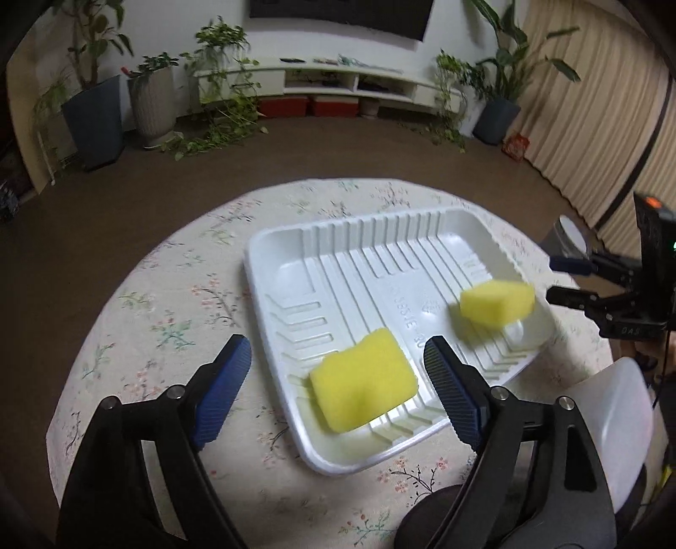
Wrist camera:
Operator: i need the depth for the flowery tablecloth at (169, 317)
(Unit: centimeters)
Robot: Roughly 18.5 centimeters from the viewpoint.
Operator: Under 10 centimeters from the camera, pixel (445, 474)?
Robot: No.
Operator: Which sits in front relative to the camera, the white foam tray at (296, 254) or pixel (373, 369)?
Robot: That's pixel (373, 369).
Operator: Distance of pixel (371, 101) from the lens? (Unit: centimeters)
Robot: About 163.9 centimeters from the camera.
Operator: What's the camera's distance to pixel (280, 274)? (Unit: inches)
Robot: 9.0 inches.
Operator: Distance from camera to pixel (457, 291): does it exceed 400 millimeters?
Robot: No.
